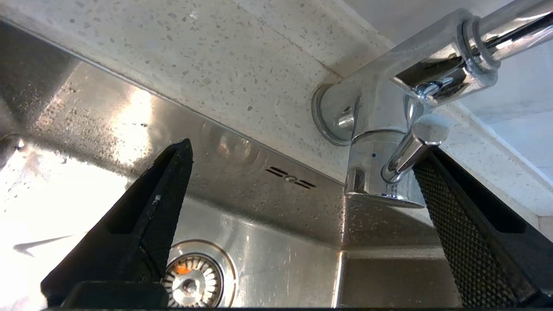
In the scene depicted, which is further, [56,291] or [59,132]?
[59,132]

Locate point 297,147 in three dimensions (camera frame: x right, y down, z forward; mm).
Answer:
(15, -8, 207)

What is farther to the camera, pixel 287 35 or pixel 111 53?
pixel 287 35

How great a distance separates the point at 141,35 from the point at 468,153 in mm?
337

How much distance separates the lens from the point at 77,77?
0.17 metres

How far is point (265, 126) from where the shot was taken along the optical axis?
195 millimetres

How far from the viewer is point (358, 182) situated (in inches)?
6.33

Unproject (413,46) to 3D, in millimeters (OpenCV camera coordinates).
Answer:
(78, -64, 158)

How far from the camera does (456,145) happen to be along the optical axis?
0.986 feet

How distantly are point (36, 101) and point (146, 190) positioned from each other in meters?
0.20

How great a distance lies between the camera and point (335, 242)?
1.469 ft

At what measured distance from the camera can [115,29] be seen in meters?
0.15

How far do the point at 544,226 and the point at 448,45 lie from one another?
45.8 centimetres

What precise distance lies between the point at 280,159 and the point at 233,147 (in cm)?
3.6

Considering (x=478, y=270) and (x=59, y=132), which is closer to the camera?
(x=478, y=270)

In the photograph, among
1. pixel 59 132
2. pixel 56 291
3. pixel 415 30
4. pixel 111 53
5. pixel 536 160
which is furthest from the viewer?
pixel 536 160

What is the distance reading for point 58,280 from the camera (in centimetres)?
6.4

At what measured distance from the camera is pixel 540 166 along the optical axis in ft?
1.10

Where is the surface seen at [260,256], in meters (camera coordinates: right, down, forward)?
(-0.025, 0.151, 0.431)

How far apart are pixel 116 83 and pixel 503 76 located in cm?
28.6

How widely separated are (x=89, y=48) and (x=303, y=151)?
145mm

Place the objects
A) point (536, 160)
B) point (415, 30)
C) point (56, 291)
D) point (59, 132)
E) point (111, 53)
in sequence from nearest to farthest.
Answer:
point (56, 291)
point (111, 53)
point (415, 30)
point (59, 132)
point (536, 160)

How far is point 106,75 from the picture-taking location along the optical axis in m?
0.16
